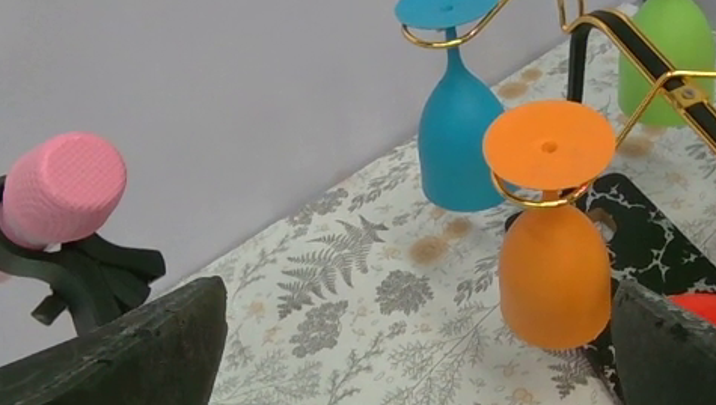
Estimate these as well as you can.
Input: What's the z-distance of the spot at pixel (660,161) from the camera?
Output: about 67.8 cm
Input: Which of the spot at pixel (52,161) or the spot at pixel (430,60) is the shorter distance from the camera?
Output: the spot at pixel (52,161)
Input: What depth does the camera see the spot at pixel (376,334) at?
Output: about 62.9 cm
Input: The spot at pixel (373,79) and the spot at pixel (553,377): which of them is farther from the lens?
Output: the spot at pixel (373,79)
